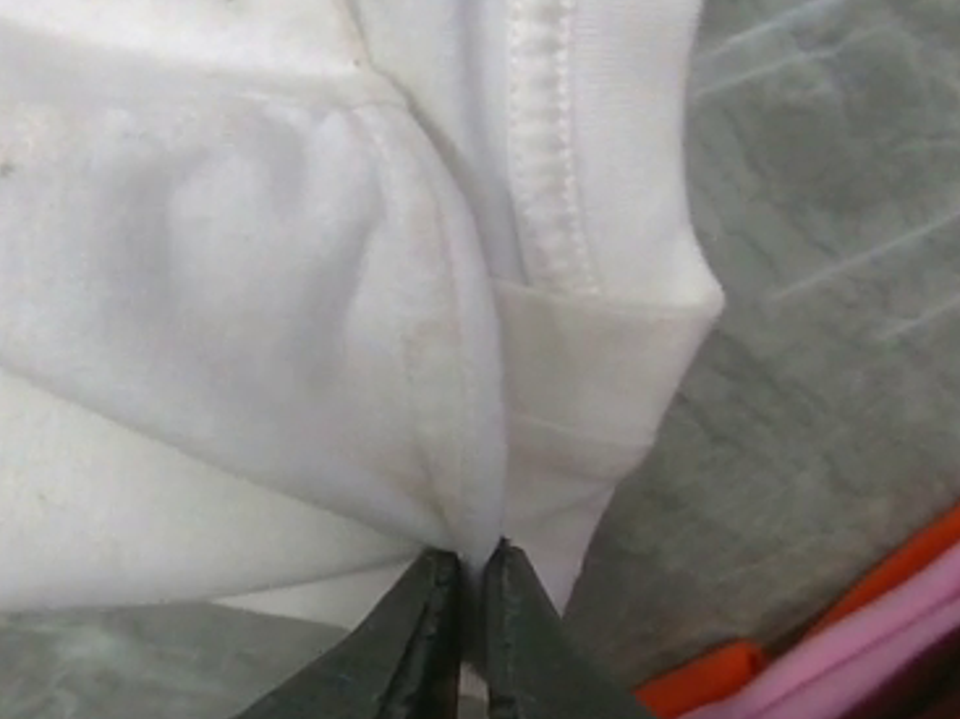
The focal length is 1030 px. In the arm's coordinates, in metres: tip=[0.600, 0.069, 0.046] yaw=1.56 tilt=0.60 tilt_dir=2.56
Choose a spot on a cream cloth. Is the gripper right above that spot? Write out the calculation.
Cream cloth: pixel (43, 262)
Where the gripper would land: (429, 504)
Gap right in the image ≈ -0.051 m
Gap up in the image ≈ 0.045 m
Image right, in the arm's axes = (cos(yaw), sin(yaw)) = (cos(1.56), sin(1.56)) = (0.011, 1.000)
Image up, in the arm's axes = (-sin(yaw), cos(yaw)) = (-1.000, 0.011)
Move = gap right · image right + gap up · image up = -0.051 · (0.011, 1.000) + 0.045 · (-1.000, 0.011) = (-0.046, -0.051) m
Target = tip + move = (0.600, 0.069) + (-0.046, -0.051) = (0.554, 0.018) m
Length of the move = √((-0.046)² + (-0.051)²) = 0.069 m
Lined up (within 0.02 m)? 0.069 ≥ 0.02, so no
